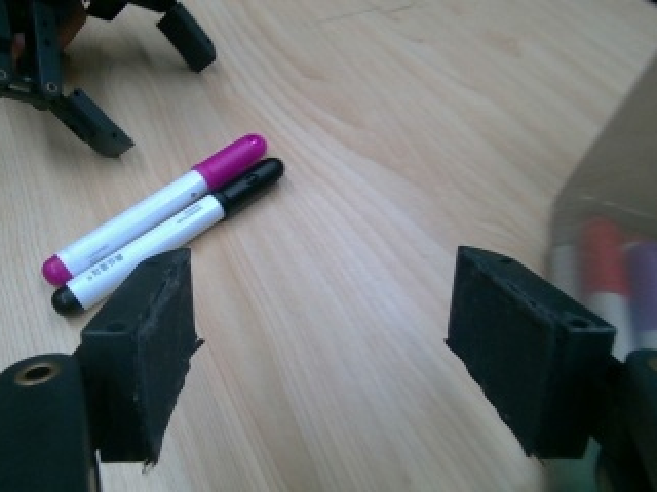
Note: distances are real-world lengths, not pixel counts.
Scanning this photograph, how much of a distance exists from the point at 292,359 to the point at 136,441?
134 mm

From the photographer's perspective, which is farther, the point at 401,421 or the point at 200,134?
the point at 200,134

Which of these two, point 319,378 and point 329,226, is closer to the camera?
point 319,378

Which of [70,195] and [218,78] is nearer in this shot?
[70,195]

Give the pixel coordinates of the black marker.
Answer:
(163, 240)

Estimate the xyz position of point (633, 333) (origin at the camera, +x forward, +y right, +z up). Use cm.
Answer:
(20.0, 12.7, -3.7)

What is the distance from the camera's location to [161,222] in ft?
0.71

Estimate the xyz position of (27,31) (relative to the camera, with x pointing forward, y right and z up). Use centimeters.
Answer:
(21.0, -15.2, 10.9)

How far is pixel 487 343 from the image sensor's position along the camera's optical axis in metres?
0.09

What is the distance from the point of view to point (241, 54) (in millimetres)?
320

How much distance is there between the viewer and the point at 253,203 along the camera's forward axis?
245mm

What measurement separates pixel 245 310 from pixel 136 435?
0.14 metres

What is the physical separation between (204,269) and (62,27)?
0.17m

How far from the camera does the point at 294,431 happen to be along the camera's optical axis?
0.18 metres

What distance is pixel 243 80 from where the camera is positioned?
0.30m

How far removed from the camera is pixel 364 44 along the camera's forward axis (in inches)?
13.67

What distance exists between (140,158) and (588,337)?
0.24 meters

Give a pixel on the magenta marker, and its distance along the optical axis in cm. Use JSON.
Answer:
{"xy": [150, 212], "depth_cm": 21.4}

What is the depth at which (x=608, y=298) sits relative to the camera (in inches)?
8.08
